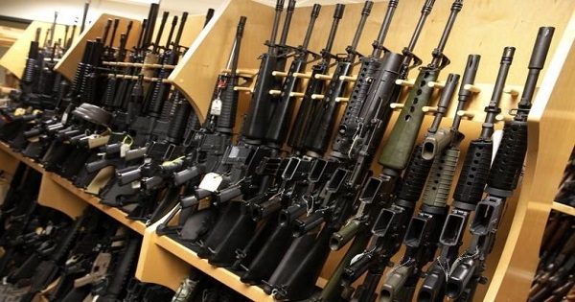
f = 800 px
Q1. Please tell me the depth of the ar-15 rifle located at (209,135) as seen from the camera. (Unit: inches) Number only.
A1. 111.1

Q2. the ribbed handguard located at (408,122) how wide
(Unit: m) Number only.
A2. 0.068

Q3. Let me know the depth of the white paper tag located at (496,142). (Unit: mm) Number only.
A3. 2120

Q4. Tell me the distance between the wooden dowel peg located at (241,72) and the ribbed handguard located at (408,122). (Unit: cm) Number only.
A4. 83.0

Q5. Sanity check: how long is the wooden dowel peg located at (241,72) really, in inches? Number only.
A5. 5.1

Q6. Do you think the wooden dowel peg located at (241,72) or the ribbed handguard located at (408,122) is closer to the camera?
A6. ribbed handguard

